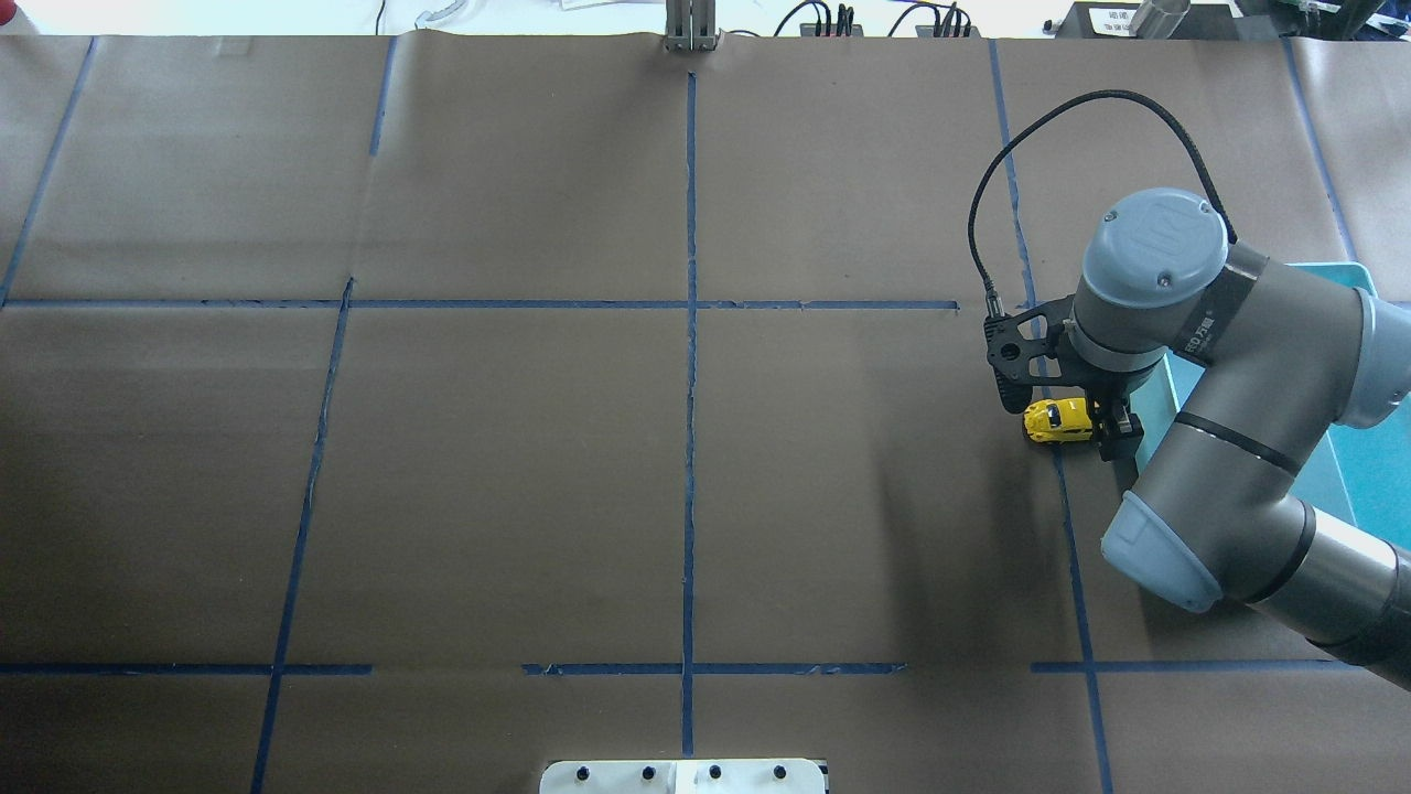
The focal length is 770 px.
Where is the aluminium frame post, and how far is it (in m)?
(689, 24), 0.993 m
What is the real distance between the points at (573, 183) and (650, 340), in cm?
23.4
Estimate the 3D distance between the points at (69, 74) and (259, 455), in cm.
62.7
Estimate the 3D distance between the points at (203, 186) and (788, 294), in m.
0.728
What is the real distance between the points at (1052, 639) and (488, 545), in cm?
57.7
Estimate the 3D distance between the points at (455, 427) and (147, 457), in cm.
32.5
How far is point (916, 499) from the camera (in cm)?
82.0
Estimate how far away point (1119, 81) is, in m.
1.025
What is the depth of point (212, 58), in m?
1.022
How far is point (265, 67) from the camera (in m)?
1.021
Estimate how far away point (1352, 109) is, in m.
1.012
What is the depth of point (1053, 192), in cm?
95.8
